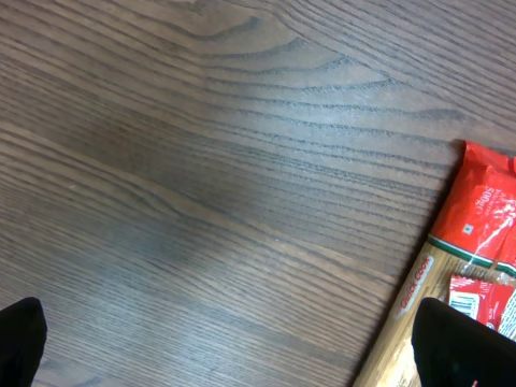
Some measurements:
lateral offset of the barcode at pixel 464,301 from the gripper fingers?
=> 0.149 metres right, roughly.
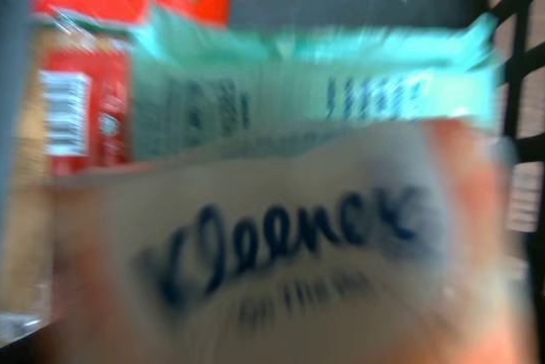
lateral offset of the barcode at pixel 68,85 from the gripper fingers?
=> 0.097 metres left, roughly.
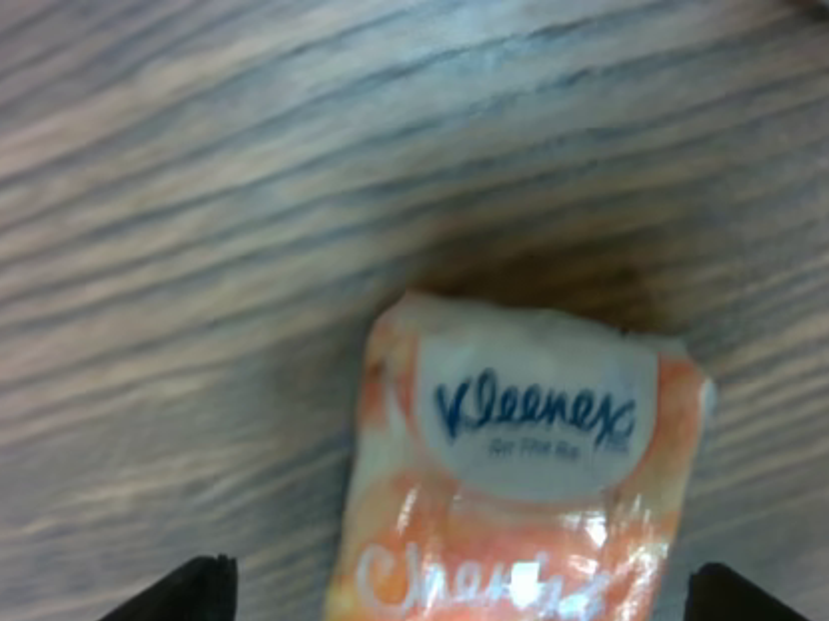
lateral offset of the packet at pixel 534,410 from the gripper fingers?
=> 0.010 metres right, roughly.
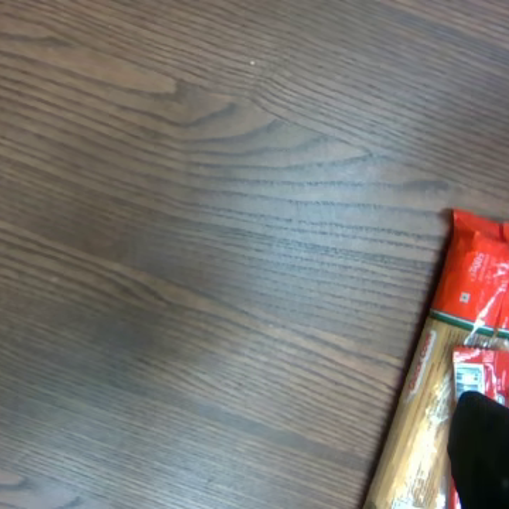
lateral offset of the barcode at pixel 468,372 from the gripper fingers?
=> 0.158 metres right, roughly.
